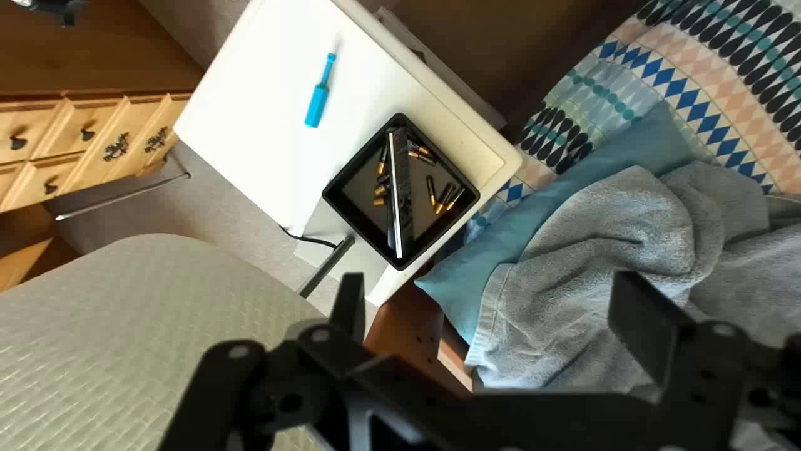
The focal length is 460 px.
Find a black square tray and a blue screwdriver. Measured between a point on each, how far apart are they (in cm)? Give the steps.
Black square tray: at (362, 232), depth ≈ 69.4 cm
Blue screwdriver: at (318, 103), depth ≈ 68.9 cm
Offset in the image plane ≈ 20.5 cm
Depth offset = 69.4 - 68.9 = 0.5 cm
Distance = sqrt(offset in the image plane^2 + depth offset^2) = sqrt(20.5^2 + 0.5^2) = 20.5 cm
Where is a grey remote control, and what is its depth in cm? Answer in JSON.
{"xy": [403, 195], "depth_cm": 66.5}
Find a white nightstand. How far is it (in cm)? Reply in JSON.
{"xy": [263, 125], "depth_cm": 73.8}
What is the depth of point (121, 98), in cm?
106.1
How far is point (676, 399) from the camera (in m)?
0.085
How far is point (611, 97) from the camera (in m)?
0.733
